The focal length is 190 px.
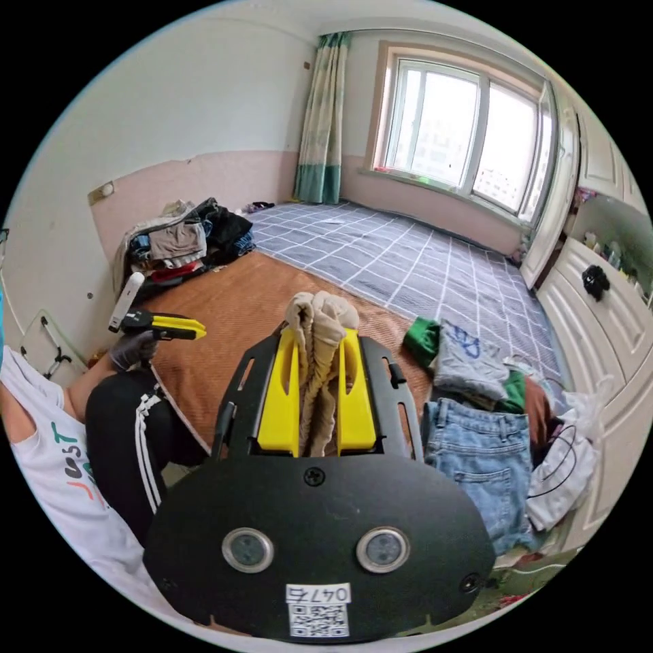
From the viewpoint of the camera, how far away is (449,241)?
124.4cm

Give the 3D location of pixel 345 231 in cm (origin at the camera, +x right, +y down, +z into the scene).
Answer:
(11.0, -61.7, 108.7)

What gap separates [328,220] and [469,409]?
1350mm

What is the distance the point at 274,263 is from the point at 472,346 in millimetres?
787

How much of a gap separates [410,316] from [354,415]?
2.013 feet

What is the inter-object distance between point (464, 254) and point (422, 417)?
1.298 m

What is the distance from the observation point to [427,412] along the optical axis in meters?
0.361

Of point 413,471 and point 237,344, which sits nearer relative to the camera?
point 413,471

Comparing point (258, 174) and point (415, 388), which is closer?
point (415, 388)

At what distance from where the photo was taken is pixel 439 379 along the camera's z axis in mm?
412

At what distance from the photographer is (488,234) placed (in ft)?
3.743

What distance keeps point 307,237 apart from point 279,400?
1.053m

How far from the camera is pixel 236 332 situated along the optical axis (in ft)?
1.660

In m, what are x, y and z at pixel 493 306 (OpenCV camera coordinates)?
(0.804, -0.121, 0.715)

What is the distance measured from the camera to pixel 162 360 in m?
0.414

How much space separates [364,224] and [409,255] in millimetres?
472

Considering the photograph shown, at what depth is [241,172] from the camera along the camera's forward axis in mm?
1134

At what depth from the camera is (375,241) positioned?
1.023m

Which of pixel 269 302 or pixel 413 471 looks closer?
pixel 413 471

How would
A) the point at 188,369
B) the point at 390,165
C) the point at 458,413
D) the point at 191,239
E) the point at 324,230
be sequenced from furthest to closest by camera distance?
the point at 390,165 → the point at 324,230 → the point at 191,239 → the point at 188,369 → the point at 458,413

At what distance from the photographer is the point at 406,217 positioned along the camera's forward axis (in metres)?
1.445

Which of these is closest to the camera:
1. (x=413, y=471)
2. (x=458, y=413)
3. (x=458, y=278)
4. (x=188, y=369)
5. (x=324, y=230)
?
(x=413, y=471)

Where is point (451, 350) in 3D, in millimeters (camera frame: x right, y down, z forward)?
(336, 51, 451)
